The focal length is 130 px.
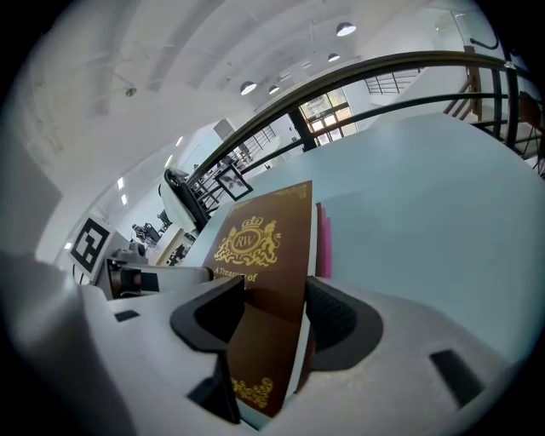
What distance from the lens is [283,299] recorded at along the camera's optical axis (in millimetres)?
98

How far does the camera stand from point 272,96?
461.5 cm

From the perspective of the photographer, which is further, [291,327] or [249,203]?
[249,203]

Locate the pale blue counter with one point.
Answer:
[426, 186]

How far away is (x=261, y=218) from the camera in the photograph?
0.495 feet

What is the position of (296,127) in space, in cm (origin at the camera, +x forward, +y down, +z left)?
(57.7, -43.7, -11.1)

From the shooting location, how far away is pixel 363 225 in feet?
0.620

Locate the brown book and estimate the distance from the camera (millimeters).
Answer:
(263,239), 134 millimeters

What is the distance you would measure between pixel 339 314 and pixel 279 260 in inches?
2.65

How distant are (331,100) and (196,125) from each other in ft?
18.620

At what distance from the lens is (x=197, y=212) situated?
0.819 metres

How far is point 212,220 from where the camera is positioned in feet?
2.052

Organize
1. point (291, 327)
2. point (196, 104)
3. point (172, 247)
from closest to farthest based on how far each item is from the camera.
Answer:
point (291, 327), point (172, 247), point (196, 104)

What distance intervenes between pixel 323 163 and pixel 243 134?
515 mm

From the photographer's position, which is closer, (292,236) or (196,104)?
(292,236)

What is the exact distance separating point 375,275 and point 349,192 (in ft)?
0.590

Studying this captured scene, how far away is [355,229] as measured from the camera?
193 mm

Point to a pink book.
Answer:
[324, 243]

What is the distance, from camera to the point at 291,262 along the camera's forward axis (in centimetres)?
11.1

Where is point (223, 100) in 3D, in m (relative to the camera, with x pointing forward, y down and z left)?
(3.612, -4.161, 1.883)
